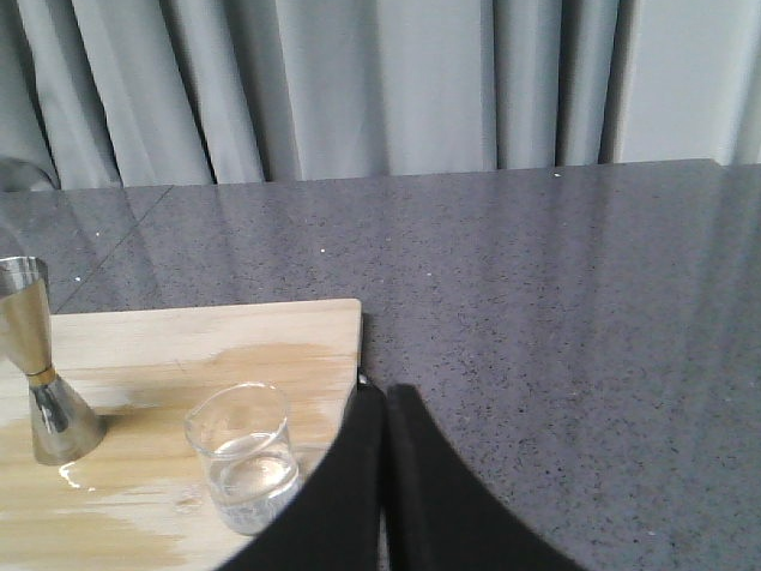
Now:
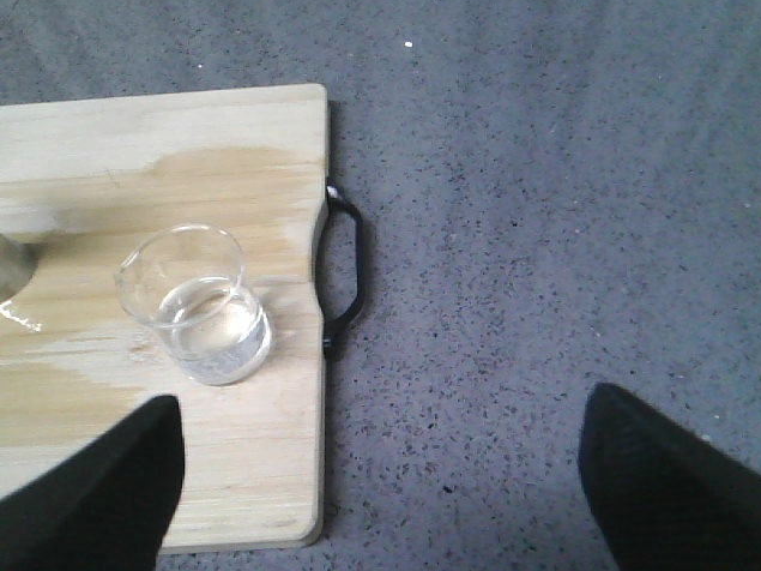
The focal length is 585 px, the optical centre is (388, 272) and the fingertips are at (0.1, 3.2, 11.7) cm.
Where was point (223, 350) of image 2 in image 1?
[262, 496]
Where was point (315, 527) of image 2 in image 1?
out of view
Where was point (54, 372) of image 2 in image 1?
[107, 521]
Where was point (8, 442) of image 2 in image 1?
out of view
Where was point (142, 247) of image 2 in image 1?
[209, 400]
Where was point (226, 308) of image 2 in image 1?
[268, 462]
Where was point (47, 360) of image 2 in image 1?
[103, 510]
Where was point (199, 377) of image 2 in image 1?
[235, 524]
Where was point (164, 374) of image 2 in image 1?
[204, 524]
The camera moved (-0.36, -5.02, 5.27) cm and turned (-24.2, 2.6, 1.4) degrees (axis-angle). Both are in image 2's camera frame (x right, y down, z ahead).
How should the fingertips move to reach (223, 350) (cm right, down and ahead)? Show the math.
Same point in image 1: (262, 496)
Lens distortion: small
With the camera's turn undone = (262, 496) rotated by (24.2, -2.6, -1.4) degrees = (245, 243)
Disparity in y = 243 - 350 = -107 px
Pixels from centre = 243 - 272 = -29 px
Depth = (focal length * move down - pixels from centre * move ahead) / disparity = (585 * (-5.02) - (-29) * 5.27) / (-107) = (-2936.7 - (-152.83)) / (-107) = -2783.87 / (-107) = 26.0 cm
Right of the camera = (x - centre x) * depth / focal length = (223 - 388) * 26.0 / 585 = -7.3 cm
Down from the camera = (y - centre y) * depth / focal length = (350 - 272) * 26.0 / 585 = 3.5 cm
From the fingertips = (right, down, depth) - fingertips = (-7.3, 3.5, 26.0) - (0.1, 3.2, 11.7) = (-7.4, 0.3, 14.3) cm
Would the fingertips close on that exact spot? no
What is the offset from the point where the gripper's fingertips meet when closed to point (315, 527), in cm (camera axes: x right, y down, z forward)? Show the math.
Same point in image 1: out of view, so can't triangulate
Depth: about 23.1 cm
Right of the camera = (x - centre x) * depth / focal length = (315 - 388) * 23.1 / 585 = -2.9 cm
Down from the camera = (y - centre y) * depth / focal length = (527 - 272) * 23.1 / 585 = 10.1 cm
From the fingertips = (right, down, depth) - fingertips = (-2.9, 10.1, 23.1) - (0.1, 3.2, 11.7) = (-3.0, 6.9, 11.4) cm
Would the fingertips close on that exact spot? no
